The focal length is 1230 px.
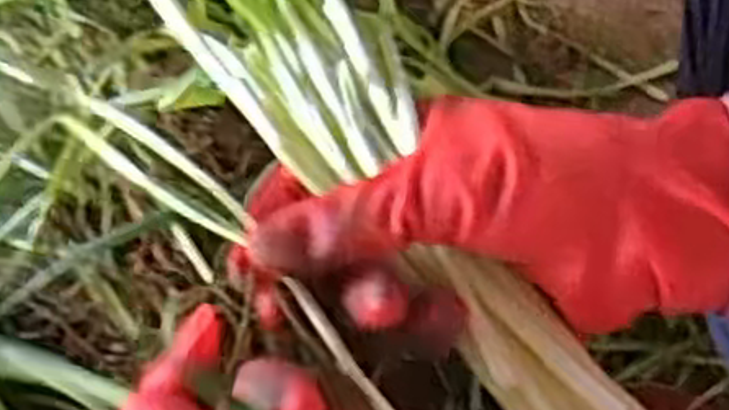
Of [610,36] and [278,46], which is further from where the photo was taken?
[610,36]

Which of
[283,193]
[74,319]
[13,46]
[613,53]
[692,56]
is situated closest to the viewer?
[283,193]

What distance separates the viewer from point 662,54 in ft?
3.08

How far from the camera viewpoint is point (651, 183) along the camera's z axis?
0.33m

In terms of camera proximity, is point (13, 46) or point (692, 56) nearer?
point (692, 56)

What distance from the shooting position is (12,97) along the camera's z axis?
666 mm

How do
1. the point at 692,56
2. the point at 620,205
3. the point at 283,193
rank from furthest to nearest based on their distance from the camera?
1. the point at 692,56
2. the point at 283,193
3. the point at 620,205

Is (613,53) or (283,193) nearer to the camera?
(283,193)

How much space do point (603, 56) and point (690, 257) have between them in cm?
63.0

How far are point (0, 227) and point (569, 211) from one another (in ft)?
1.24

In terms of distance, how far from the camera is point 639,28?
37.59 inches

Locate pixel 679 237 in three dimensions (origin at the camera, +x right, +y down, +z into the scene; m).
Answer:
(0.086, 0.009, 0.330)

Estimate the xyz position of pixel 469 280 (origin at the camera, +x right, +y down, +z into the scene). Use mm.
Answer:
(30, 21, 351)

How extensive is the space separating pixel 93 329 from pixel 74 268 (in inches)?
1.25

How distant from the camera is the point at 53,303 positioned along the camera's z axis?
1.999 feet

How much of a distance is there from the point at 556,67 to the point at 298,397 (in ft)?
2.16

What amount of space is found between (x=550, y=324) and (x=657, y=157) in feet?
0.19

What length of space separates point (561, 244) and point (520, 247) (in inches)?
0.44

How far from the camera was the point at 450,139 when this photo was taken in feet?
1.14

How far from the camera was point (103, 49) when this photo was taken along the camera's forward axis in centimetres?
67.4

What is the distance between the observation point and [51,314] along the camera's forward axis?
1.994 ft

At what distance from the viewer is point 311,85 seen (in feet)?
1.23

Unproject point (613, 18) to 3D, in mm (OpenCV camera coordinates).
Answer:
(198, -149, 964)
